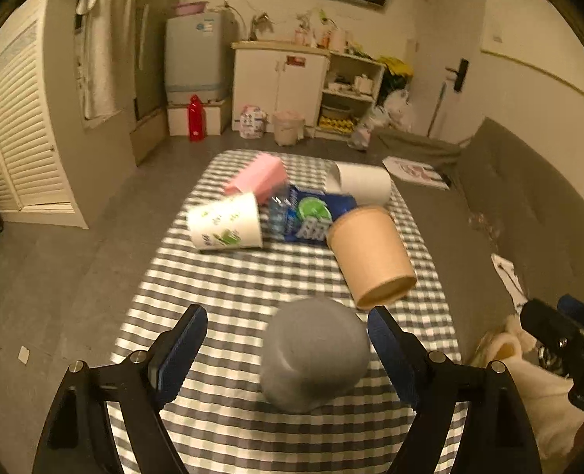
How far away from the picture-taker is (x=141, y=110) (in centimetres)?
129.8

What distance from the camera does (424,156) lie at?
1093 millimetres

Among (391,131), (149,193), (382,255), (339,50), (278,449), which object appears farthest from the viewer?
(339,50)

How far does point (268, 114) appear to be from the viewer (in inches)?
71.88

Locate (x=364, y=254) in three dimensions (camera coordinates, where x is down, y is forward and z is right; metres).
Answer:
(0.018, 0.235, 0.074)

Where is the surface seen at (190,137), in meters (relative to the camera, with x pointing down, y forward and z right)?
(-0.816, 1.700, -0.818)

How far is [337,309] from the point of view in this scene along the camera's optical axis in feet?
0.473

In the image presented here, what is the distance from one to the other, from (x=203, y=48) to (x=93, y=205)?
4.395ft

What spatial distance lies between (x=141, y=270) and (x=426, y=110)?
6.984 feet

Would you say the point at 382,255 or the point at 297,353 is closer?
the point at 297,353

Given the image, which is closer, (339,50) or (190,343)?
(190,343)

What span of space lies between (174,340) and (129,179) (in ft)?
5.236

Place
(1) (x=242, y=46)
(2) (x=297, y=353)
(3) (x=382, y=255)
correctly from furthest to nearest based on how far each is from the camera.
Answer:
(1) (x=242, y=46)
(3) (x=382, y=255)
(2) (x=297, y=353)

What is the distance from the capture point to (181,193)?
3.967 feet

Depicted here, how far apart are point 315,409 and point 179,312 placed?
16.8 centimetres

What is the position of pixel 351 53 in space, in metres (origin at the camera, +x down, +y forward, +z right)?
(-1.596, 1.593, 0.522)

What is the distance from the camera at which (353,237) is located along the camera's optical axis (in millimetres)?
250

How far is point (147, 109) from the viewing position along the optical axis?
4.493 feet

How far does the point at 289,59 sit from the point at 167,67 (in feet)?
3.143

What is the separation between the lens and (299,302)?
14.6cm

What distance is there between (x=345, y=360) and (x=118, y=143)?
61.26 inches

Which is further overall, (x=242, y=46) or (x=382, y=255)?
(x=242, y=46)

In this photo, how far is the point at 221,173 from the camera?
427mm
